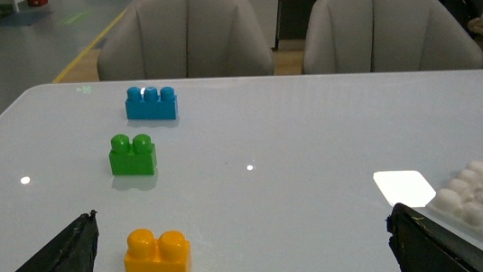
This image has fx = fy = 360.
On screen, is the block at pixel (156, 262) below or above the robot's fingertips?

Below.

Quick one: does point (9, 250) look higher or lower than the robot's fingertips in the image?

Lower.

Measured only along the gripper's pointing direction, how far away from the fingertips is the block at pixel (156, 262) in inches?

Around 6.6 inches.

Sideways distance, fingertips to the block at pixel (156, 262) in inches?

Left by 2.1 inches.

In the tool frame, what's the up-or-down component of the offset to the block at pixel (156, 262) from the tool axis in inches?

Down by 8.7 inches.

